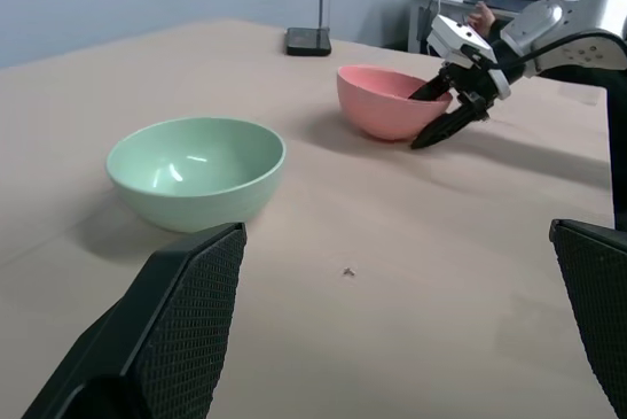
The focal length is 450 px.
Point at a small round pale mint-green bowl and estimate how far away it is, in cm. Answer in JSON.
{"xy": [190, 175], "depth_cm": 38.7}
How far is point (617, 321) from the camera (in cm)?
7.8
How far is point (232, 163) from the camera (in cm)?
39.3
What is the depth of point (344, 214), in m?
0.364
